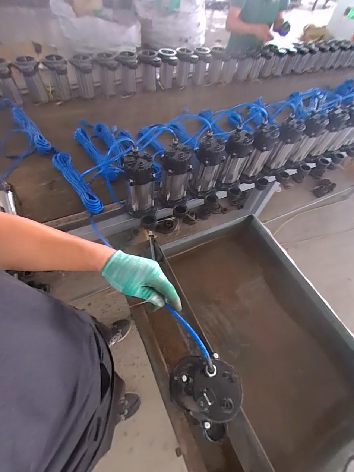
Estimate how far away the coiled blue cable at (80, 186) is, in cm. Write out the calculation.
Endpoints: (56, 153), (100, 212)
True size ≈ 29.5 cm
Size in the image = √((100 - 56)² + (212 - 153)²) = 74 px
Focal length ≈ 210 px
Distance from the camera = focal length · true size / size in the image = 210 · 29.5 / 74 = 83.7 cm
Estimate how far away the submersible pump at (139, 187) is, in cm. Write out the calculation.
Endpoints: (135, 146), (142, 220)
True size ≈ 26.0 cm
Size in the image = √((142 - 135)² + (220 - 146)²) = 74 px
Distance from the camera = focal length · true size / size in the image = 210 · 26.0 / 74 = 73.8 cm
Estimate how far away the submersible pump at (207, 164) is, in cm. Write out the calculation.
Endpoints: (216, 137), (195, 197)
True size ≈ 24.1 cm
Size in the image = √((216 - 195)² + (197 - 137)²) = 64 px
Distance from the camera = focal length · true size / size in the image = 210 · 24.1 / 64 = 79.1 cm
